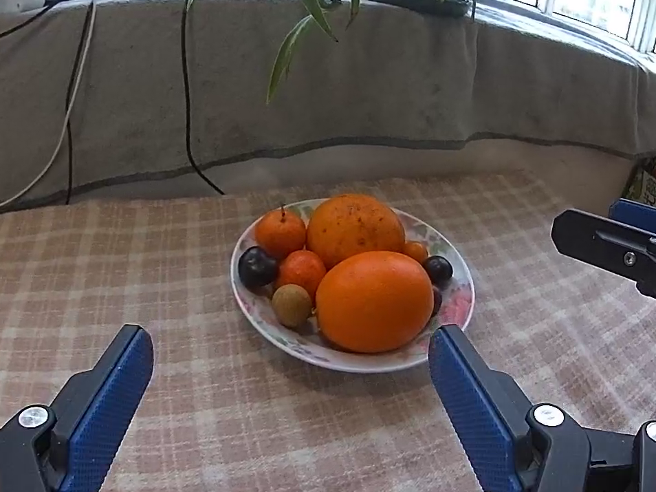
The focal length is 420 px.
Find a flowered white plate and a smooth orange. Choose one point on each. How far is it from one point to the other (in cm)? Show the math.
Flowered white plate: at (304, 344), depth ~ 25.7 cm
Smooth orange: at (373, 301), depth ~ 24.3 cm
Difference across the image ~ 5.0 cm
Depth difference = 25.7 - 24.3 = 1.4 cm
Total distance = sqrt(difference across the image**2 + depth difference**2) = sqrt(5.0**2 + 1.4**2) = 5.2 cm
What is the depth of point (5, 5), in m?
0.300
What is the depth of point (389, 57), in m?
0.408
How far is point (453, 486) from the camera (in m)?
0.195
